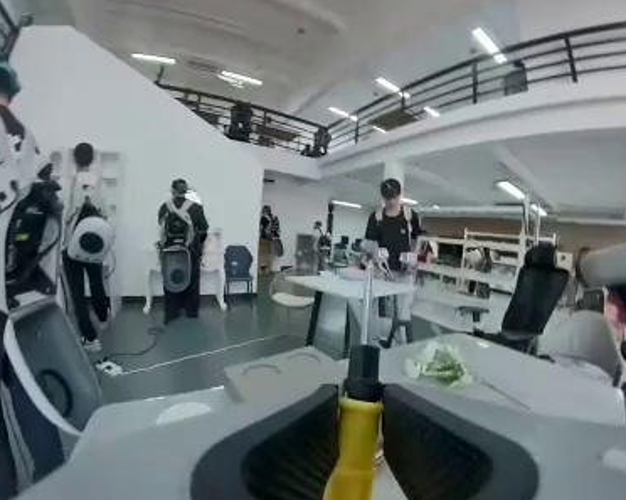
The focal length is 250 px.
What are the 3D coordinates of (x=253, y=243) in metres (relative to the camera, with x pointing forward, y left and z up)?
(3.930, 0.921, 0.106)

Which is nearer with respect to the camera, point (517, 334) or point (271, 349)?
point (517, 334)

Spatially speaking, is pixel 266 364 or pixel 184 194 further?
pixel 184 194

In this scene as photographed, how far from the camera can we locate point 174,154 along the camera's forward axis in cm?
318.6

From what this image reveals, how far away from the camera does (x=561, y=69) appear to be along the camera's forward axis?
1750 mm

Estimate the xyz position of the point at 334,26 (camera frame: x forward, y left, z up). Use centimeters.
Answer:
(515.9, -29.3, 556.2)

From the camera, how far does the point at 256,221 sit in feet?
12.930

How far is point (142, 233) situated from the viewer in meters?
3.071

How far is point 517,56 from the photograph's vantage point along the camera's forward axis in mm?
2334

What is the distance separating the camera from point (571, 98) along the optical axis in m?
1.458

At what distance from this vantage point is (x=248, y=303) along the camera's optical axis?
12.004 feet

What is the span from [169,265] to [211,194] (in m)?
1.315

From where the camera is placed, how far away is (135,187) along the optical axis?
2961 millimetres

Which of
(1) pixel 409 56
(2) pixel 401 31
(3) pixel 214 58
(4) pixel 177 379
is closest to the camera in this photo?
(4) pixel 177 379

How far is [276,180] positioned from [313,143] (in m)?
1.395

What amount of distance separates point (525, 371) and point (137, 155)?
4.054 meters

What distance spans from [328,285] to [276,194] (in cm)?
526.4

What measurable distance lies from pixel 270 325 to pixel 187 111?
120.18 inches

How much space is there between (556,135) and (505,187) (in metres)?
2.452

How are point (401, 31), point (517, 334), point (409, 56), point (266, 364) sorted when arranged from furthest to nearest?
1. point (409, 56)
2. point (401, 31)
3. point (517, 334)
4. point (266, 364)

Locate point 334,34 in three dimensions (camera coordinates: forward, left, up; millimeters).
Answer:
(5433, -321, 5540)

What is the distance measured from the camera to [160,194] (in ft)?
10.340

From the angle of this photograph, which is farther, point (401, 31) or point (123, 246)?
point (401, 31)
